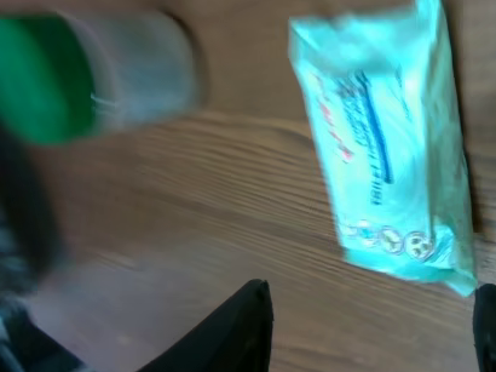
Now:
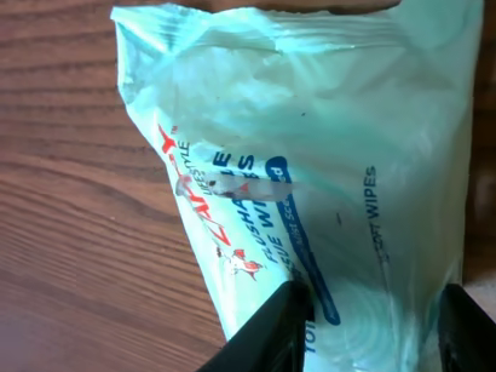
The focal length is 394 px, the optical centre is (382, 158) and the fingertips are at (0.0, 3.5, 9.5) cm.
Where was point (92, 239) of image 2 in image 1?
[273, 171]
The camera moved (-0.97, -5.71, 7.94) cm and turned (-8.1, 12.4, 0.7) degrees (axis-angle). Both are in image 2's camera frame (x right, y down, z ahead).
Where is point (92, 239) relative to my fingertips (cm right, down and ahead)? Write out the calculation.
In image 1: (273, 171)
Lens distortion: small
With the camera's turn undone = (273, 171) rotated by (8.1, -12.4, -0.7) degrees = (173, 116)
Shift in y = 116 − 239 = -123 px
Pixels from centre = 116 − 158 = -42 px
Depth = (focal length × move down − pixels from centre × move ahead) / shift = (394 × (-5.71) − (-42) × 7.94) / (-123) = (-2249.74 − (-333.48)) / (-123) = -1916.26 / (-123) = 15.6 cm
Right of the camera = (x − centre x) × depth / focal length = (92 − 382) × 15.6 / 394 = -11.5 cm
Down from the camera = (y − centre y) × depth / focal length = (239 − 158) × 15.6 / 394 = 3.2 cm
Offset = (right, down, depth) − fingertips = (-11.5, 3.2, 15.6) − (0.0, 3.5, 9.5) = (-11.5, -0.3, 6.1) cm
Between the fingers? no
